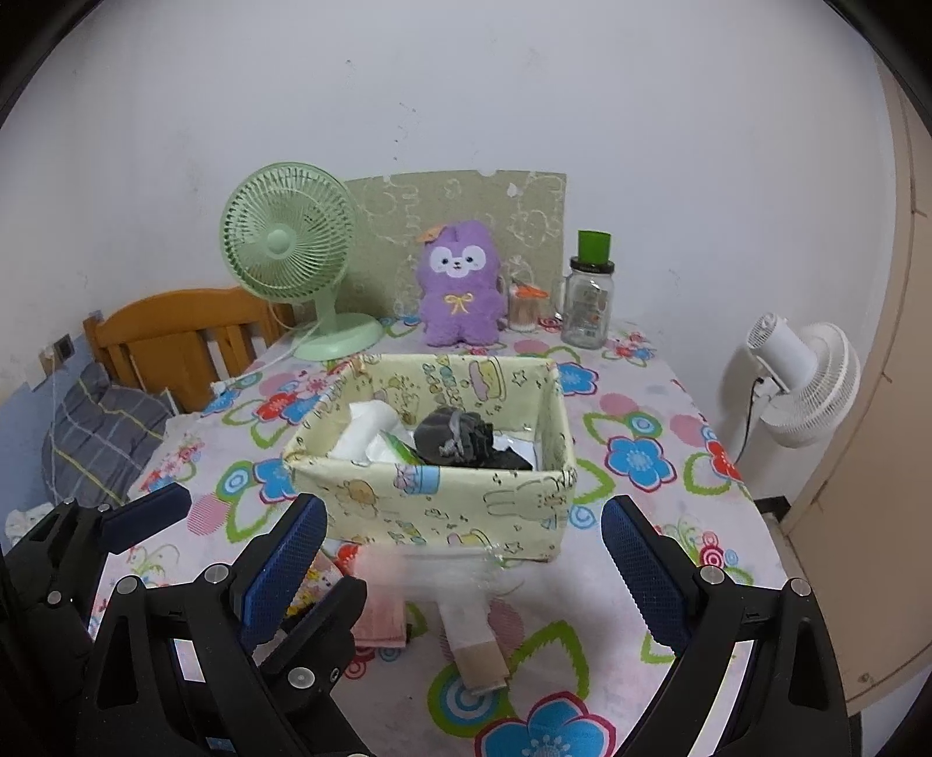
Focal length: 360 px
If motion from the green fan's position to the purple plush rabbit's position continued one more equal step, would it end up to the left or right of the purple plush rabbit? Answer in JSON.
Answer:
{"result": "right"}
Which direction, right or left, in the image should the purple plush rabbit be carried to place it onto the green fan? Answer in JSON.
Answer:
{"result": "left"}
